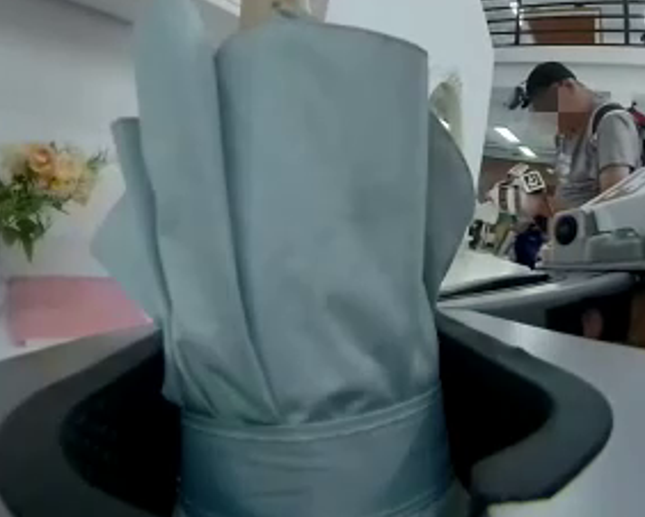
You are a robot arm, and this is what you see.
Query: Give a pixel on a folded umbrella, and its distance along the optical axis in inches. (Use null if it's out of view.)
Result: (296, 234), 3.3 inches
